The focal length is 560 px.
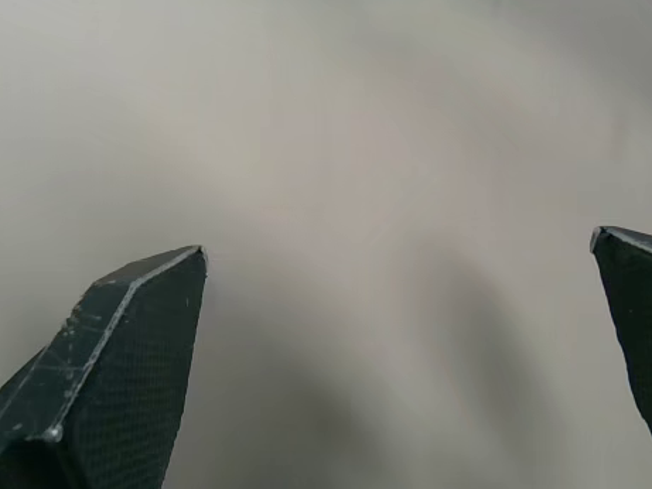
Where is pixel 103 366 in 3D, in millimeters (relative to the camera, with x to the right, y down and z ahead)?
(-25, 14, 64)

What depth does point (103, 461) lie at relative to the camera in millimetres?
64

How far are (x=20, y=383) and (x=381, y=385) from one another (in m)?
0.070

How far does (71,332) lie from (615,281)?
0.083 meters

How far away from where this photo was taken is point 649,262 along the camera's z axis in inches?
3.18

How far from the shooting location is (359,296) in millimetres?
127

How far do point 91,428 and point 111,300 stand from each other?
0.053ft

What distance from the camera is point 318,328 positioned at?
4.79 inches

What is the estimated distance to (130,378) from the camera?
7.0 cm

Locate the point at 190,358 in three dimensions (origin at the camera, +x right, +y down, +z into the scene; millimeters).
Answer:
(-23, 19, 96)

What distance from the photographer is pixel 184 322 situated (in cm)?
9.3

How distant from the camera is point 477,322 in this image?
122 mm

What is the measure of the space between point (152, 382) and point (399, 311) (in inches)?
2.52

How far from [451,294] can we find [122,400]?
80 mm

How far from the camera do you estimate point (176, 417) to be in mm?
85

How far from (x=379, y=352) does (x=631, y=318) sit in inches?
2.02

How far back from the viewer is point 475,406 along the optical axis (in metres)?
0.113

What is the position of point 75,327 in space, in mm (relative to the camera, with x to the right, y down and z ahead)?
(-30, 10, 69)
